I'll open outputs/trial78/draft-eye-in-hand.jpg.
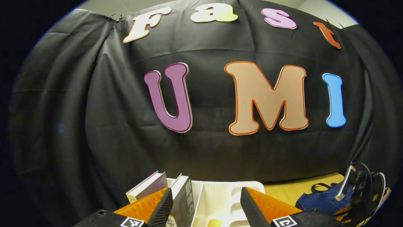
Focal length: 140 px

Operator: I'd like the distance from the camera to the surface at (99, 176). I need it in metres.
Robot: Roughly 0.487 m.
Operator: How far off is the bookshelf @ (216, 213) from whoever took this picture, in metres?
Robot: Roughly 0.342 m.
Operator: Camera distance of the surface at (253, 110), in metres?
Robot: Roughly 0.481 m.
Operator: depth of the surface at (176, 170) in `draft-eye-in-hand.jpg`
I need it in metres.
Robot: Roughly 0.622 m.
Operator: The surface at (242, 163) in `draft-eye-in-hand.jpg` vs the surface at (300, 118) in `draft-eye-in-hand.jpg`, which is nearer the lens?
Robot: The surface at (300, 118) in `draft-eye-in-hand.jpg`.
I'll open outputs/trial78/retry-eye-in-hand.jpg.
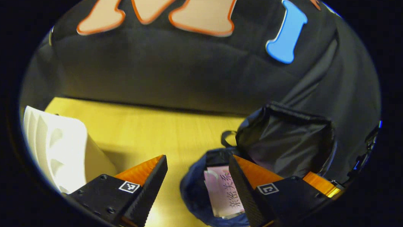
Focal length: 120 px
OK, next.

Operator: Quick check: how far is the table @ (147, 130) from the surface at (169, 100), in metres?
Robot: Roughly 0.129 m.
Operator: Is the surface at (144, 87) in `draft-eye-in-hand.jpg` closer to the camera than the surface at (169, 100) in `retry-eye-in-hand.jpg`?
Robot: No.
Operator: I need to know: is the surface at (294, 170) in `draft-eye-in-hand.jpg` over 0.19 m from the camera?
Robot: Yes.
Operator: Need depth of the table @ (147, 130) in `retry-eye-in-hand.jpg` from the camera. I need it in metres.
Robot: Roughly 0.358 m.
